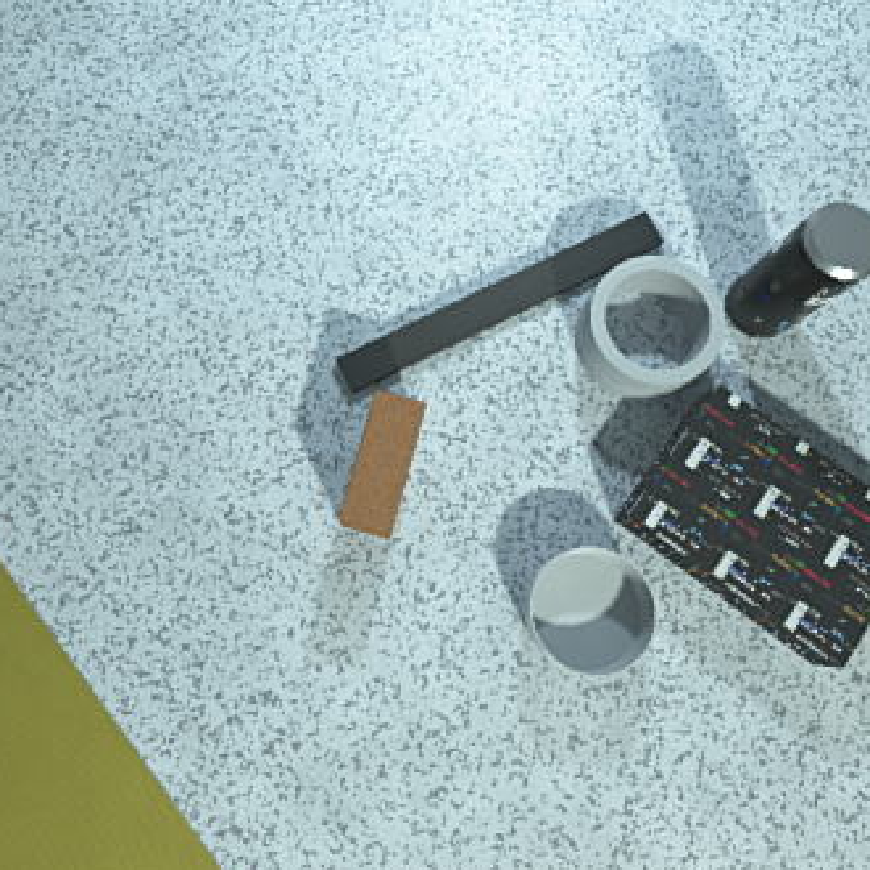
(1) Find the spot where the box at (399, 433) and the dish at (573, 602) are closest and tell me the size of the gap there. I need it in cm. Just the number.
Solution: 10.3
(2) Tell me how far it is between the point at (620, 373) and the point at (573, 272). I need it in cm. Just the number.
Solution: 9.9
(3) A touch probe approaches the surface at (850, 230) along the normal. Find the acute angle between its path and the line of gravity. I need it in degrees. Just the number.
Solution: 0
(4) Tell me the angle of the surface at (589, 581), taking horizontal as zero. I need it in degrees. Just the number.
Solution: 0
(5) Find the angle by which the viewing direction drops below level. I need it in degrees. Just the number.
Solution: 78
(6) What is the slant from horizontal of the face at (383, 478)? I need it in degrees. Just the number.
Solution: 0
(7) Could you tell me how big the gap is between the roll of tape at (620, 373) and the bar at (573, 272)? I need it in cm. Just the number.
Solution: 0.9
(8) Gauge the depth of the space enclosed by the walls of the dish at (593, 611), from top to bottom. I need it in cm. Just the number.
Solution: 2.9
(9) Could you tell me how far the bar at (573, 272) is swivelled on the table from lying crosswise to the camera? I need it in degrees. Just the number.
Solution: 27
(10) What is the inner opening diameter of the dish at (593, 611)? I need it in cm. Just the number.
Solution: 8.4
